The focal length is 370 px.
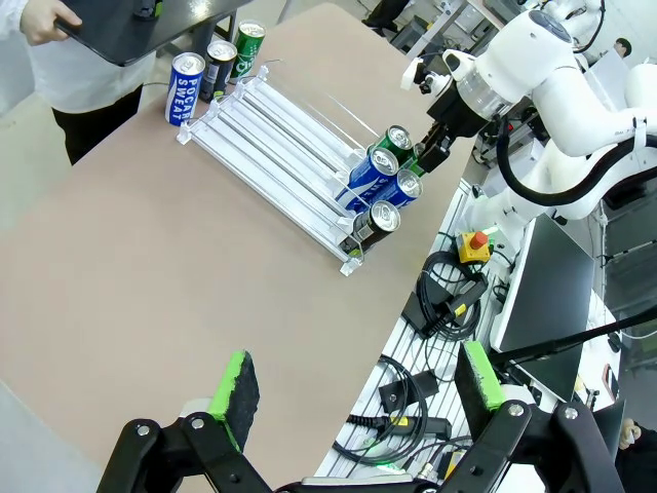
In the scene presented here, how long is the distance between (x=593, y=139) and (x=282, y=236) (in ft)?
1.622

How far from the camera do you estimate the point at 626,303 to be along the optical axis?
2453 millimetres

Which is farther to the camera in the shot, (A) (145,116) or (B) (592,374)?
(B) (592,374)

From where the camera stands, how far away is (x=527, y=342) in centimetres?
90.3

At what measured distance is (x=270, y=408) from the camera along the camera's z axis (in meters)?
0.505

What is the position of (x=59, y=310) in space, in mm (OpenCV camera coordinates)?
(-374, 82, 417)

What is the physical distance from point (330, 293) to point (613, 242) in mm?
3663

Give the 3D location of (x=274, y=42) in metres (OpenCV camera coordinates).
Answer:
(-0.124, -0.482, 0.762)

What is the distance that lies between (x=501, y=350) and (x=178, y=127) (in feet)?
2.933

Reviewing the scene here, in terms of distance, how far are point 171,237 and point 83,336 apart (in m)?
0.198

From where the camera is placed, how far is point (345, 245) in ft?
2.035

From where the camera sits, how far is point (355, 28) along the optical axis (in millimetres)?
927

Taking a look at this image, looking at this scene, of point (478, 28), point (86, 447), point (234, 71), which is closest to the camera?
point (86, 447)

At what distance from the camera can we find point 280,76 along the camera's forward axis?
0.731 meters

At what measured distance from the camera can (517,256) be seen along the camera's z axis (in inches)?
41.16

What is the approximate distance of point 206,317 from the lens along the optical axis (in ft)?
1.675

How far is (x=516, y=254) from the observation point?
1.007 m

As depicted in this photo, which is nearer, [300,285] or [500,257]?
[300,285]

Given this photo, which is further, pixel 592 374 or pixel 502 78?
pixel 592 374

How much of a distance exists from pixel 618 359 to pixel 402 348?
1.031 meters

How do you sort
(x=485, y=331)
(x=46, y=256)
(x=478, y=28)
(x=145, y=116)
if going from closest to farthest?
(x=46, y=256) < (x=145, y=116) < (x=485, y=331) < (x=478, y=28)

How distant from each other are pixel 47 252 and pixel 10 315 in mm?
111

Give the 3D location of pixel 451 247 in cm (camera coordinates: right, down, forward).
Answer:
(33.6, -1.2, 97.9)
